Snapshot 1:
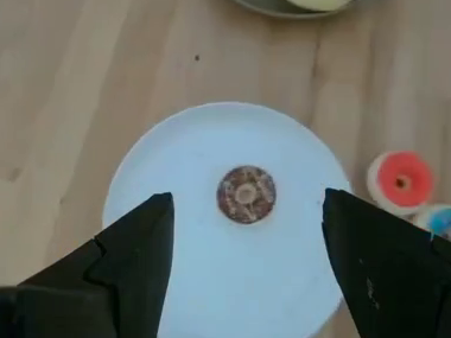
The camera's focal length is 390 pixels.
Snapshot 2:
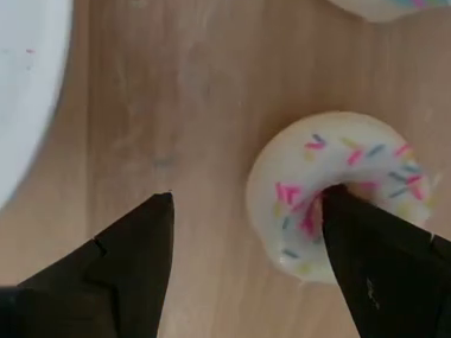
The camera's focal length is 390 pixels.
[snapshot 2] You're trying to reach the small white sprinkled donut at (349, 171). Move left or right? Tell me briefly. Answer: Should be right.
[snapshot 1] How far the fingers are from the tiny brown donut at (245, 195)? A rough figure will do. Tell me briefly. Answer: 8 inches.
